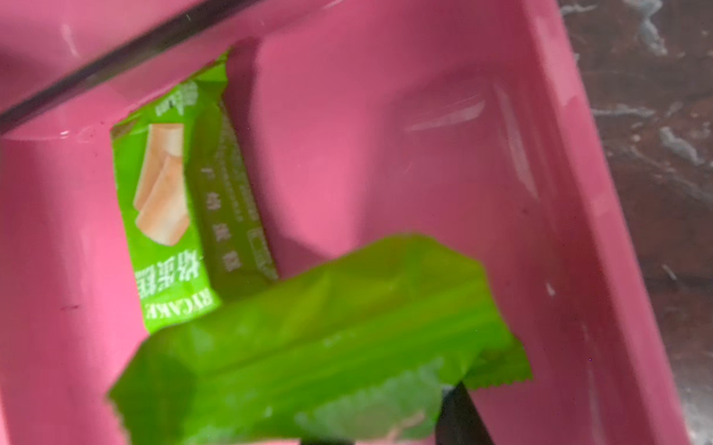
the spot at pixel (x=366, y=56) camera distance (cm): 10.2
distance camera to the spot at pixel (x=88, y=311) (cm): 15.1
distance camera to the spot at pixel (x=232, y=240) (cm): 11.0
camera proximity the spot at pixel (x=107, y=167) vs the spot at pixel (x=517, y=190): spot at pixel (x=517, y=190)
